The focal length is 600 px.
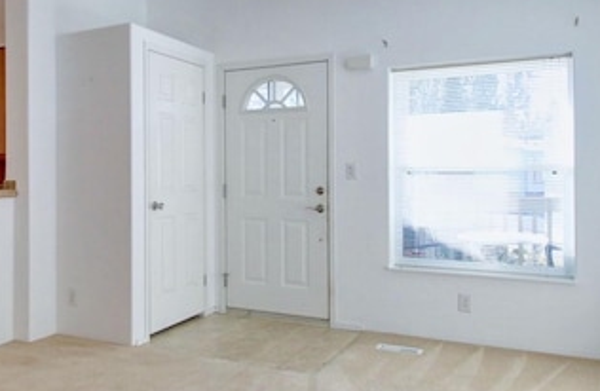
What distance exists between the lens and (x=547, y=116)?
4097mm

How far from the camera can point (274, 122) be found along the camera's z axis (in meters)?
4.72

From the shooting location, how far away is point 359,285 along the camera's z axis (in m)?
4.51

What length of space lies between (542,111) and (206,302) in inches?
111

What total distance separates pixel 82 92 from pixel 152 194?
87 centimetres

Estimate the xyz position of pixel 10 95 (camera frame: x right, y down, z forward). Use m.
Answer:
(-1.99, -0.68, 3.88)

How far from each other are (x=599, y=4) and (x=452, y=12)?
2.80ft

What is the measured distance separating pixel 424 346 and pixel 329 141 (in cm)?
157

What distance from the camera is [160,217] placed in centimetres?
424

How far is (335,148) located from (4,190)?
7.74ft

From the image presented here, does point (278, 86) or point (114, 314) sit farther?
point (278, 86)

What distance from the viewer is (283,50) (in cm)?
463

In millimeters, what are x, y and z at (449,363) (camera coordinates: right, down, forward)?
(879, 1007, 3813)

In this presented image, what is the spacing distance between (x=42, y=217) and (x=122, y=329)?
3.13 feet

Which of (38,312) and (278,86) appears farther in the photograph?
(278,86)

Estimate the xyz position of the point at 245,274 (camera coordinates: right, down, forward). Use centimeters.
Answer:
(-45, 63, 488)

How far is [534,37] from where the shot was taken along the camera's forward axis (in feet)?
13.2

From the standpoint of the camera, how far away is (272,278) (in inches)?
188

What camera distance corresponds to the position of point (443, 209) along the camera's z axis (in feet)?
14.4

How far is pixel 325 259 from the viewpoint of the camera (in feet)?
15.1

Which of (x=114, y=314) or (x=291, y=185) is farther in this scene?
(x=291, y=185)
